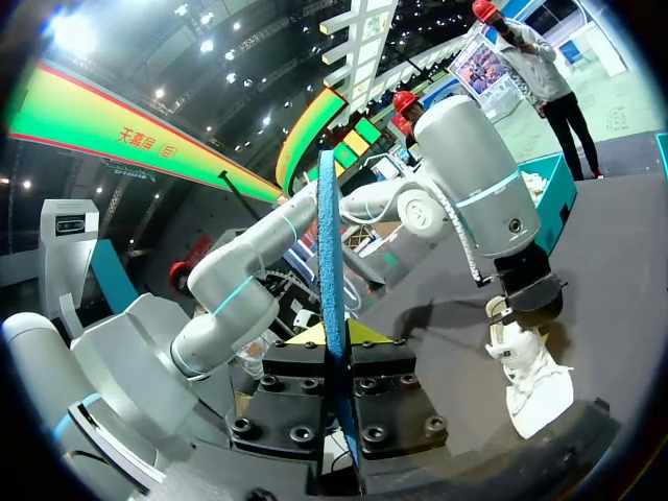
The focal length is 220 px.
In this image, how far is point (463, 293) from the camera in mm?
595

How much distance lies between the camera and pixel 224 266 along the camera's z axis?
0.385 metres

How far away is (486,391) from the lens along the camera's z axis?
27.9 centimetres

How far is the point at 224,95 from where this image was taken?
13.737 ft

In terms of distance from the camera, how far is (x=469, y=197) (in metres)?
0.206

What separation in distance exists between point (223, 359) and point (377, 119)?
8.792 metres

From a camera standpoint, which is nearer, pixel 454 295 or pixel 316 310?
pixel 454 295

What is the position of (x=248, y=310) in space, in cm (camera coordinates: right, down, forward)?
(-16.8, 13.2, 37.7)

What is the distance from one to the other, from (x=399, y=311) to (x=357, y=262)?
2.652 meters

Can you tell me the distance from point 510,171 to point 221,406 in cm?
70.8

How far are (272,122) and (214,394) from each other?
7.278 m

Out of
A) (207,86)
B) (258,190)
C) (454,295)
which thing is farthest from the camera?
(258,190)

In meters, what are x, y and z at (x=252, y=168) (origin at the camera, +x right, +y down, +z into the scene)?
(-3.009, -2.490, 6.999)

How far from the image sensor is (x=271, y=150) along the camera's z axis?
7.014 metres

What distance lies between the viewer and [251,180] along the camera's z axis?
6743 millimetres

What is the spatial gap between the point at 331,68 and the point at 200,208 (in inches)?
249.99

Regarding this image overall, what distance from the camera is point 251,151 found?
21.258ft

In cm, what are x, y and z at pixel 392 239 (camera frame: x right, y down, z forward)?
(122.0, -1.7, 488.8)

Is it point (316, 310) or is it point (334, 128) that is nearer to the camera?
point (316, 310)

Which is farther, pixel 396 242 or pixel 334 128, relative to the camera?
pixel 334 128

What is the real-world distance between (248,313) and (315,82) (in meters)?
7.497

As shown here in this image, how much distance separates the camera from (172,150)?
13.721 feet

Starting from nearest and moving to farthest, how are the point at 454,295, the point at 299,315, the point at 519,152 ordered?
the point at 454,295 < the point at 299,315 < the point at 519,152
